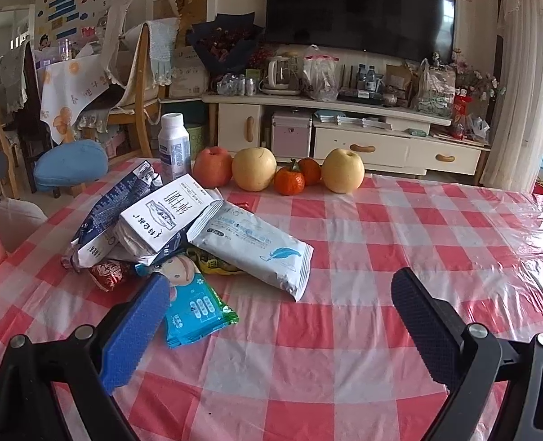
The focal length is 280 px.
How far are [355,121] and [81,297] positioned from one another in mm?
1504

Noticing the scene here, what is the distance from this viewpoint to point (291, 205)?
0.45m

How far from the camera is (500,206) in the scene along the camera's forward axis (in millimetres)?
451

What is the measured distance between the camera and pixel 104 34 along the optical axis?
995mm

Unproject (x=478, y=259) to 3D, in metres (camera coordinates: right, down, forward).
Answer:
(0.308, 0.067, 0.324)

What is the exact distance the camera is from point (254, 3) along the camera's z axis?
4.244 feet

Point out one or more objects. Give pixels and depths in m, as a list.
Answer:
- wipes pack (257, 246): 0.298 m
- white carton (163, 217): 0.270 m
- teal pack (194, 309): 0.244 m

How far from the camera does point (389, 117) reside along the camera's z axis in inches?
53.86

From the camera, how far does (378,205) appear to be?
45.4 centimetres

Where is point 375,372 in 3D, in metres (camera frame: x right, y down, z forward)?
(0.092, 0.141, 0.211)

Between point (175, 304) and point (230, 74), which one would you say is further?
point (230, 74)

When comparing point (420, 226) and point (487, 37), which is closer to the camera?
point (420, 226)

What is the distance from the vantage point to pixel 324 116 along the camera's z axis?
1428 millimetres

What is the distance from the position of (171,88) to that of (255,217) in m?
1.54

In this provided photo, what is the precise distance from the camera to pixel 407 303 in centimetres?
9.2

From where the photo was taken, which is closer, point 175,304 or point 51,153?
point 175,304

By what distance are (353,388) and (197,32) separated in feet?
5.68

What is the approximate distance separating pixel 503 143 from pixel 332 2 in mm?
1360
